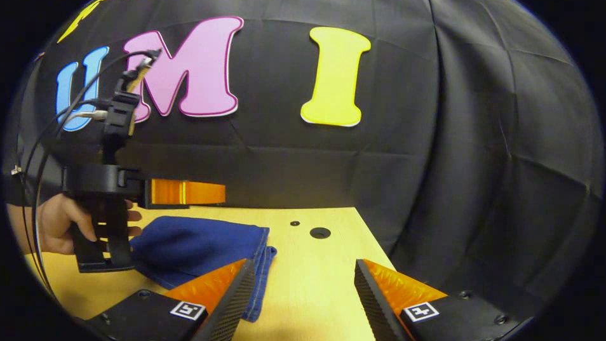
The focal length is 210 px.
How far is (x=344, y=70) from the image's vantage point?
0.445m

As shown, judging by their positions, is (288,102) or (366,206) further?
(366,206)

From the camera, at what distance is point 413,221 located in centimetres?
63.2

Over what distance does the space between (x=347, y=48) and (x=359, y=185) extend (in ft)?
1.473

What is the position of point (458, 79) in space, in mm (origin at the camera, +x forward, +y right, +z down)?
(443, 499, -333)

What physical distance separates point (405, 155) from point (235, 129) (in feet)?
1.633

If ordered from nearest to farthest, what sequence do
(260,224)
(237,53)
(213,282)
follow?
(213,282), (237,53), (260,224)

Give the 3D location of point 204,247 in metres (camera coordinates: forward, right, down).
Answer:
(0.374, -0.212, 0.189)

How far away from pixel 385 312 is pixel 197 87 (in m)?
0.547

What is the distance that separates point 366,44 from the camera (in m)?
0.426

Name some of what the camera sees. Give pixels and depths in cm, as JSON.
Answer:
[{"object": "folded jeans", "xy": [192, 248], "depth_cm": 36.1}, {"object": "black cloth wall", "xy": [465, 162], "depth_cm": 47.0}, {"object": "table", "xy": [312, 321], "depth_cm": 24.1}]

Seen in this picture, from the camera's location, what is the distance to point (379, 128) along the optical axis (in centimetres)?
52.4

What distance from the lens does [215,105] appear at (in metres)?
0.439

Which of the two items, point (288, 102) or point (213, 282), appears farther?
point (288, 102)

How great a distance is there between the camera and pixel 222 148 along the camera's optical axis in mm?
498

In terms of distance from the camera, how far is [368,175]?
23.21 inches

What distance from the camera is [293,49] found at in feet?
1.348

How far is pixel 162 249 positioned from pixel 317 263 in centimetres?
34.4
